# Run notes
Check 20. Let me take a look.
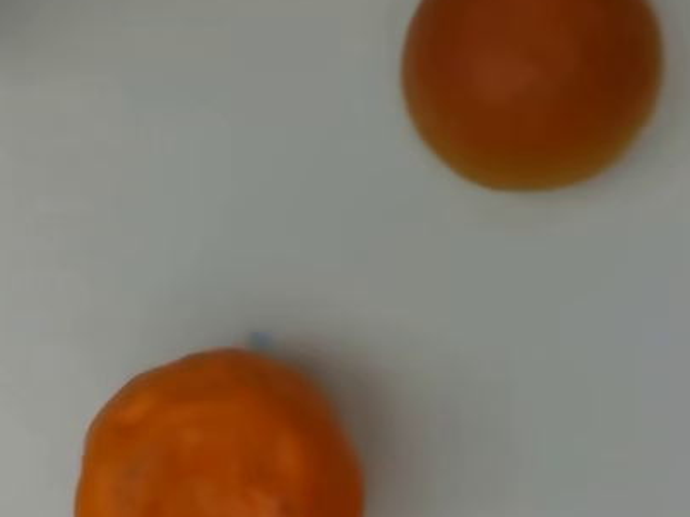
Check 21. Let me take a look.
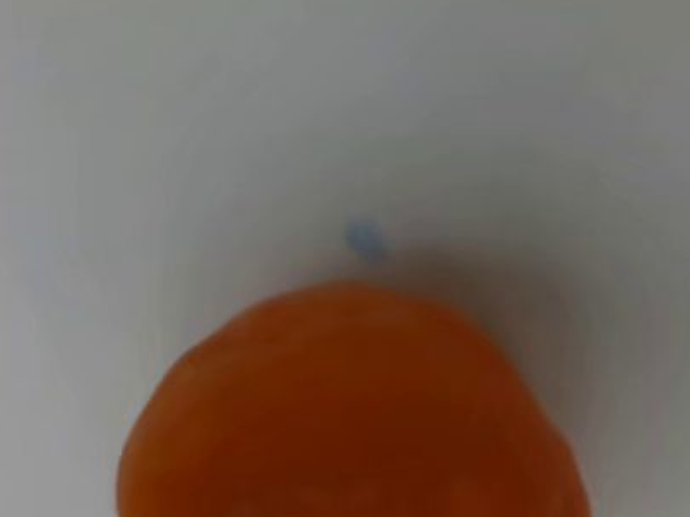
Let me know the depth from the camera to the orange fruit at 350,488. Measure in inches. 5.6 inches
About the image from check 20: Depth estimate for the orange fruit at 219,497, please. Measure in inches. 9.7 inches
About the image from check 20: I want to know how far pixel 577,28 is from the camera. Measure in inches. 10.3 inches
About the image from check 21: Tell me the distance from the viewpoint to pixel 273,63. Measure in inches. 7.5 inches
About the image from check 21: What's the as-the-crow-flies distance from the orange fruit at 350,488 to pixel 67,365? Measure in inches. 3.3 inches
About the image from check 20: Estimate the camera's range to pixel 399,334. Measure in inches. 11.9 inches
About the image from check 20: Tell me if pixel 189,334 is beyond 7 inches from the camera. yes
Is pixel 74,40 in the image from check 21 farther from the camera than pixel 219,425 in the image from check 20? no
